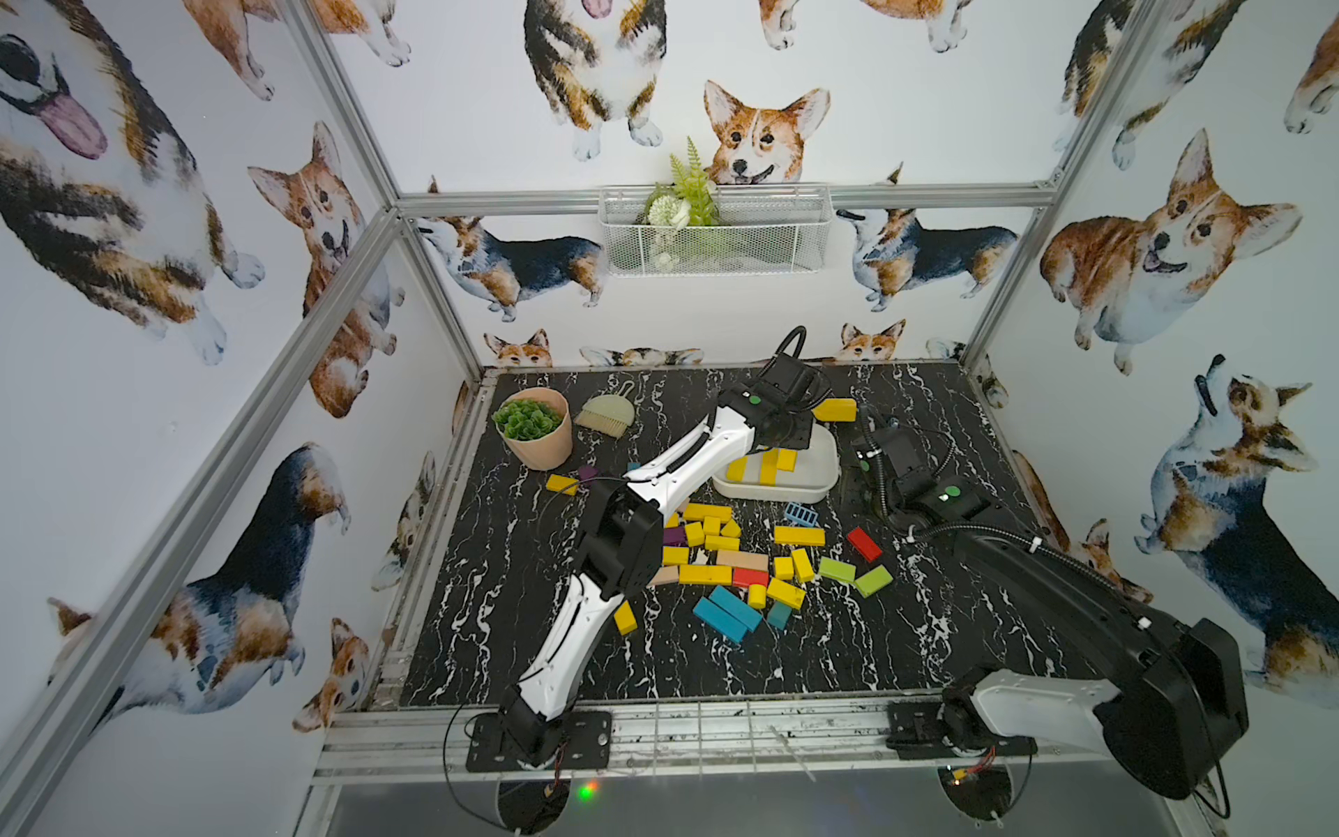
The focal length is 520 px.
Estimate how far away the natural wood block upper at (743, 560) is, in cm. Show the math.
Endpoints: (717, 556), (769, 563)
Physical span ≈ 9.2 cm
Span in pixels = sqrt((769 - 717)^2 + (563 - 556)^2) = 52 px
Distance from the camera = focal length * physical span / span in pixels = 520 * 9.2 / 52 = 92.0 cm
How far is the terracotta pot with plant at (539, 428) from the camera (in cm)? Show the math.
Endpoints: (509, 448), (569, 408)
Physical span ≈ 13.3 cm
Span in pixels = sqrt((569 - 509)^2 + (448 - 408)^2) = 72 px
Distance from the camera = focal length * physical span / span in pixels = 520 * 13.3 / 72 = 96.1 cm
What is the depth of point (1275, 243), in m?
0.622
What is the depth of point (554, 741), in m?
0.665
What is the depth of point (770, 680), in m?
0.808
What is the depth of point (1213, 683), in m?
0.439
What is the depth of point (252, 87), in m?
0.662
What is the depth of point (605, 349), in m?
1.244
